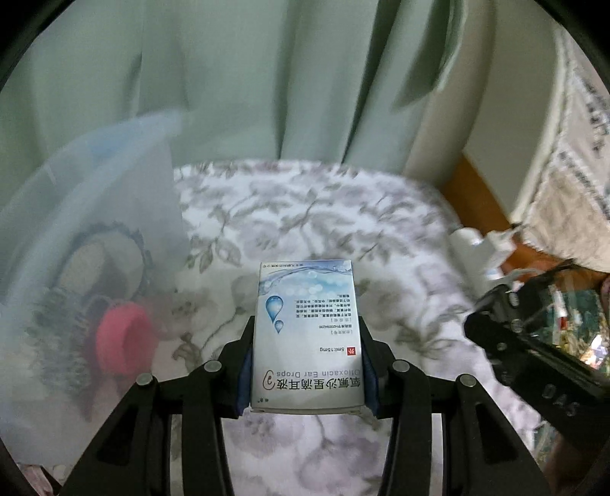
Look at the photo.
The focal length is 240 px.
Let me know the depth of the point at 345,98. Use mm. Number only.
281
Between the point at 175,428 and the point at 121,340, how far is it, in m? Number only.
0.088
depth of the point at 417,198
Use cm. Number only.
37.6
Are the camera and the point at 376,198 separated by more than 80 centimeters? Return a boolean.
false
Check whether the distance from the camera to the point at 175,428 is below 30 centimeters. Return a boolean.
true
